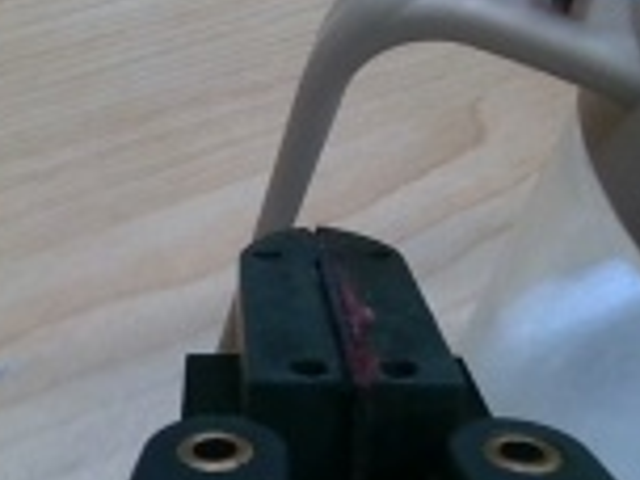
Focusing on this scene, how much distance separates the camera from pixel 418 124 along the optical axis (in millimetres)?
221

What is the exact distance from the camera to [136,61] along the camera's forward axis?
217mm

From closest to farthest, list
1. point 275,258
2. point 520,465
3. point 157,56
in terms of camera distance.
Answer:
point 520,465
point 275,258
point 157,56

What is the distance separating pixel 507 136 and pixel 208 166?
2.96 inches

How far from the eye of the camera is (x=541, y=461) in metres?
0.074

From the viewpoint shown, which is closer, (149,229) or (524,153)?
(149,229)

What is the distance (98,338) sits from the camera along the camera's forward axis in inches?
6.17

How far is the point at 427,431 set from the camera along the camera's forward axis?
8.1cm

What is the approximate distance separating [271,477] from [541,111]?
184mm

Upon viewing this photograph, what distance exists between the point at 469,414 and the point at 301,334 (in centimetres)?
1.7

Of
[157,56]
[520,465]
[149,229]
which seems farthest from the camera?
[157,56]

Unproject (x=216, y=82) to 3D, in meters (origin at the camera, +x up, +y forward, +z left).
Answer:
(0.037, 0.217, 0.025)

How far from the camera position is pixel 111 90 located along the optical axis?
0.678 ft

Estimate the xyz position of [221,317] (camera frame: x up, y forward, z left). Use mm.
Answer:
(-14, 166, 18)

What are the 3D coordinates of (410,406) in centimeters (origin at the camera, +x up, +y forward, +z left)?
(-1.5, 8.1, -0.8)

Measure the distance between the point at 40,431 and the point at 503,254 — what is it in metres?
0.102

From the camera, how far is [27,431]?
14.1 cm

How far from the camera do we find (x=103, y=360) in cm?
15.4

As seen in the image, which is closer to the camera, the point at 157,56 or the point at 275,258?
the point at 275,258

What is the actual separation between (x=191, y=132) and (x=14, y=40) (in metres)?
0.052

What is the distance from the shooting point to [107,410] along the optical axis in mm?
147

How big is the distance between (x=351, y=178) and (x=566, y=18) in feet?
0.389
